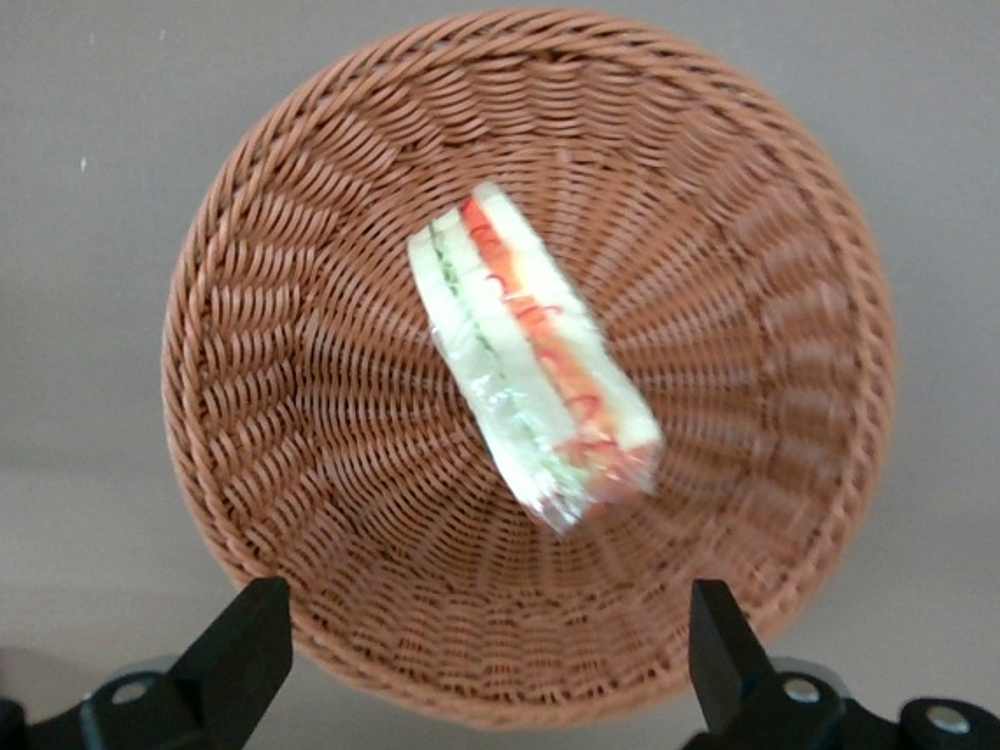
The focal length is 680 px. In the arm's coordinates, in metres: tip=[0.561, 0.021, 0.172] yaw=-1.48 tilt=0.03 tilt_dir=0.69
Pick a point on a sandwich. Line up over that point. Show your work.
Sandwich: pixel (533, 365)
Spot straight below the gripper: (525, 430)
Gap right in the picture ≈ 0.007 m
Gap up in the picture ≈ 0.047 m
Picture right, in the arm's axes = (cos(yaw), sin(yaw)) = (cos(-1.48), sin(-1.48)) = (0.091, -0.996)
Picture up, in the arm's axes = (-sin(yaw), cos(yaw)) = (0.996, 0.091)
Move = gap right · picture right + gap up · picture up = 0.007 · (0.091, -0.996) + 0.047 · (0.996, 0.091) = (0.047, -0.003) m
New position = tip + move = (0.561, 0.021) + (0.047, -0.003) = (0.608, 0.018) m
Distance to move = √(0.047² + (-0.003)²) = 0.047 m
Lined up already (within 0.02 m)? 0.047 ≥ 0.02, so no
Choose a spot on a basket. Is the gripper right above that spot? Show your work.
Basket: pixel (242, 382)
Spot straight below the gripper: (525, 430)
Gap right in the picture ≈ -0.122 m
Gap up in the picture ≈ 0.029 m
Picture right, in the arm's axes = (cos(yaw), sin(yaw)) = (cos(-1.48), sin(-1.48)) = (0.091, -0.996)
Picture up, in the arm's axes = (-sin(yaw), cos(yaw)) = (0.996, 0.091)
Move = gap right · picture right + gap up · picture up = -0.122 · (0.091, -0.996) + 0.029 · (0.996, 0.091) = (0.018, 0.124) m
New position = tip + move = (0.561, 0.021) + (0.018, 0.124) = (0.579, 0.145) m
Distance to move = √(0.018² + 0.124²) = 0.125 m
Lined up (within 0.02 m)? 0.125 ≥ 0.02, so no
